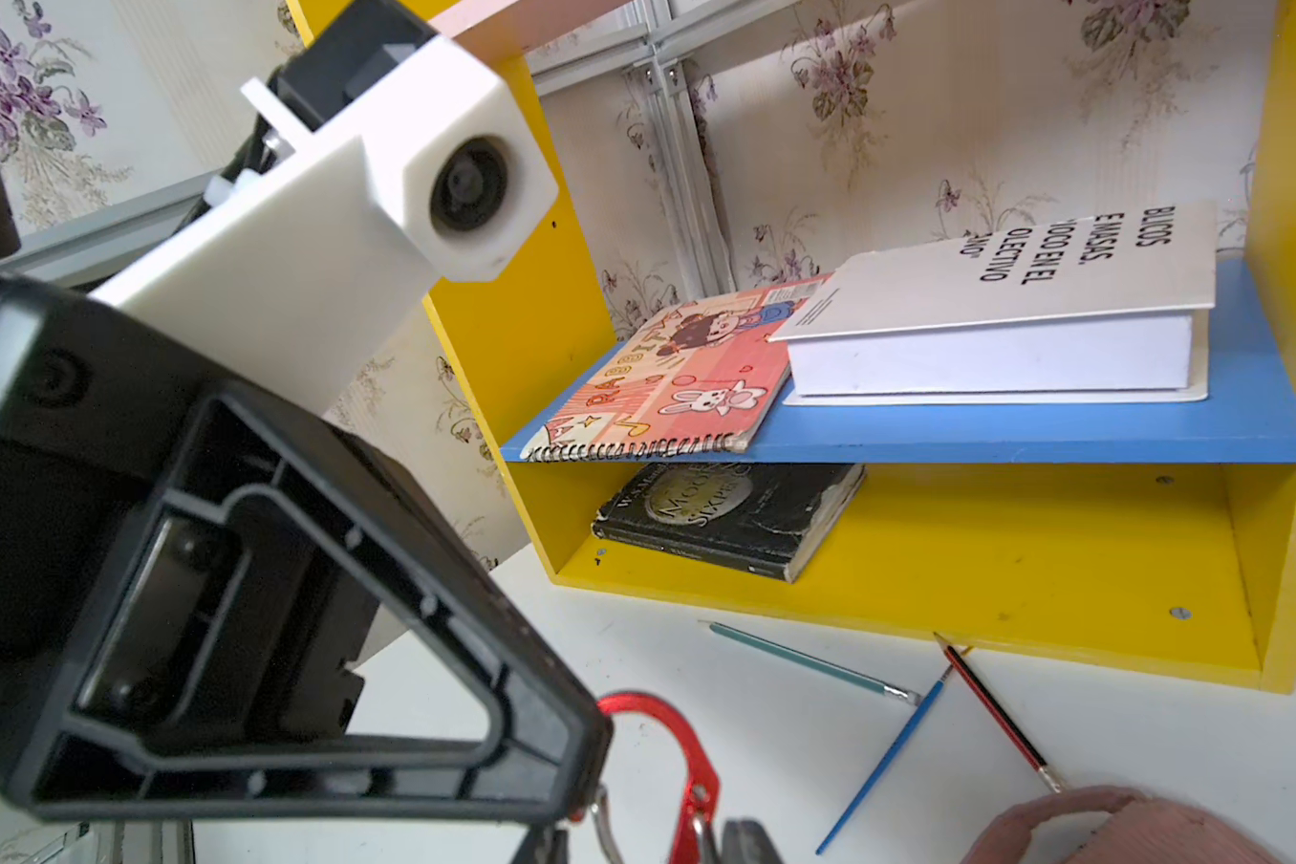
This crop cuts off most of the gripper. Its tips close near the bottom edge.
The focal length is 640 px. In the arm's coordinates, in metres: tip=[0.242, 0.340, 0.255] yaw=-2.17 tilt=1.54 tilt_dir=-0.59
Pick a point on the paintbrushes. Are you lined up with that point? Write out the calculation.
Paintbrushes: at (884, 763)
Going straight down, the gripper lands at: (635, 856)
Offset right in the image ≈ 0.067 m
Offset up in the image ≈ 0.191 m
Image right, in the arm's axes = (cos(yaw), sin(yaw)) = (cos(-2.17), sin(-2.17)) = (-0.564, -0.826)
Image up, in the arm's axes = (-sin(yaw), cos(yaw)) = (0.826, -0.564)
Move = offset right * image right + offset up * image up = 0.067 * (-0.564, -0.826) + 0.191 * (0.826, -0.564) = (0.120, -0.163) m
Target = tip + move = (0.242, 0.340) + (0.120, -0.163) = (0.362, 0.177) m
Distance to move = sqrt(0.120^2 + (-0.163)^2) = 0.202 m
Lined up (within 0.02 m)? 0.202 >= 0.02, so no
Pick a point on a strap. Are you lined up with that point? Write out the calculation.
Strap: at (1091, 798)
Going straight down, the gripper lands at: (635, 856)
Offset right in the image ≈ 0.147 m
Offset up in the image ≈ 0.141 m
Image right, in the arm's axes = (cos(yaw), sin(yaw)) = (cos(-2.17), sin(-2.17)) = (-0.564, -0.826)
Image up, in the arm's axes = (-sin(yaw), cos(yaw)) = (0.826, -0.564)
Move = offset right * image right + offset up * image up = 0.147 * (-0.564, -0.826) + 0.141 * (0.826, -0.564) = (0.034, -0.201) m
Target = tip + move = (0.242, 0.340) + (0.034, -0.201) = (0.276, 0.139) m
Distance to move = sqrt(0.034^2 + (-0.201)^2) = 0.204 m
Lined up (within 0.02 m)? 0.204 >= 0.02, so no
